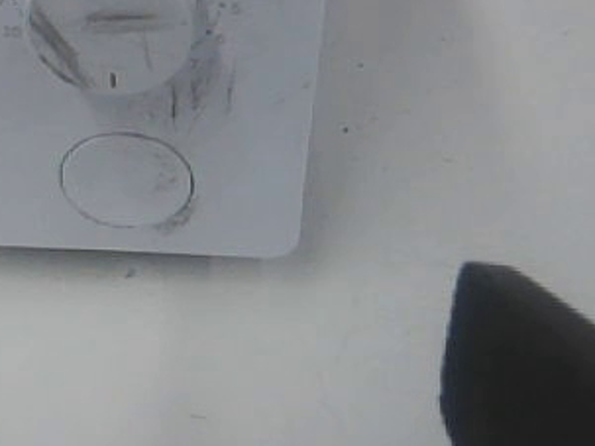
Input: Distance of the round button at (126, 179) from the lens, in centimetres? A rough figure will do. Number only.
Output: 26
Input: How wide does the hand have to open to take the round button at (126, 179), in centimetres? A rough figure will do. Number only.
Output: 3
